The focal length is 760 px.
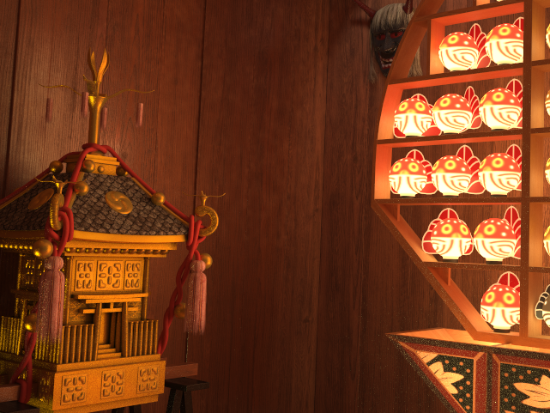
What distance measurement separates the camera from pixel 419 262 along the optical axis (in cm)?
263

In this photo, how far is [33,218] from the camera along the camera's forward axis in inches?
89.4

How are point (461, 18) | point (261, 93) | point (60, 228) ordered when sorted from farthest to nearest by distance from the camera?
1. point (261, 93)
2. point (461, 18)
3. point (60, 228)

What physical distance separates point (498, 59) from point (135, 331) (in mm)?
1469

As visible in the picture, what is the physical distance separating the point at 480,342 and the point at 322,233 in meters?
1.25

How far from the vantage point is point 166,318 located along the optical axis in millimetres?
2528

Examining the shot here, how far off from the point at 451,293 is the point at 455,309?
7cm

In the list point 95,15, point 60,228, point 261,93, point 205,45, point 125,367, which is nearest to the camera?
point 60,228

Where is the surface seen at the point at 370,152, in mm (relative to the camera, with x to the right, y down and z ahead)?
(455, -258, 3589)

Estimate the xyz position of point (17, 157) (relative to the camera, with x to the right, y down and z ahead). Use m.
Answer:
(-0.86, -0.17, 2.63)

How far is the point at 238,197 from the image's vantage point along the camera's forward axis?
337 cm

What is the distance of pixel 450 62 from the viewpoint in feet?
8.51

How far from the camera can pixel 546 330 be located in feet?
9.61

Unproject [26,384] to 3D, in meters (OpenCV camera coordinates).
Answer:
(-0.69, 0.49, 2.21)

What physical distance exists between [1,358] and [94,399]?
354mm

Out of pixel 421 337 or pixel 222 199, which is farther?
pixel 222 199

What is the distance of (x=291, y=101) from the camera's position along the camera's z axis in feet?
11.9

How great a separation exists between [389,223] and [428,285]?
0.71 m

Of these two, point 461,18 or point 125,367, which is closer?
point 125,367

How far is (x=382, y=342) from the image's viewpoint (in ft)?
11.4

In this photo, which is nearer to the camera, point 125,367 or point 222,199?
point 125,367

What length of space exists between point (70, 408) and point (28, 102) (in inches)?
41.3

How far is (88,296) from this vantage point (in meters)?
2.29
